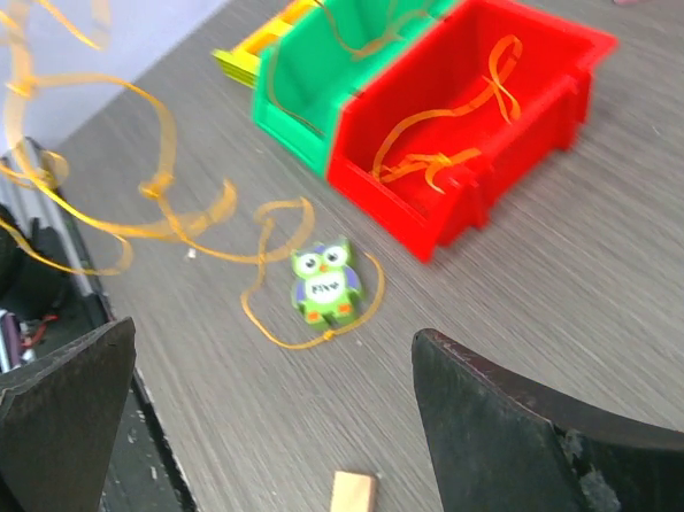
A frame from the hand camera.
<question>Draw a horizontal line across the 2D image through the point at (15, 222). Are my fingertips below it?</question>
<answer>yes</answer>
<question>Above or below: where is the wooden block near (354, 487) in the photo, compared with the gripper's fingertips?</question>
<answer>below</answer>
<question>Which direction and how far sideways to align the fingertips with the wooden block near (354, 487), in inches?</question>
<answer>2.0 right</answer>
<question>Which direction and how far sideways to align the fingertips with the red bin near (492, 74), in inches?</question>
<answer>7.0 right</answer>
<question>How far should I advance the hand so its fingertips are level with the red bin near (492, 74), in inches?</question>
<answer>12.1</answer>
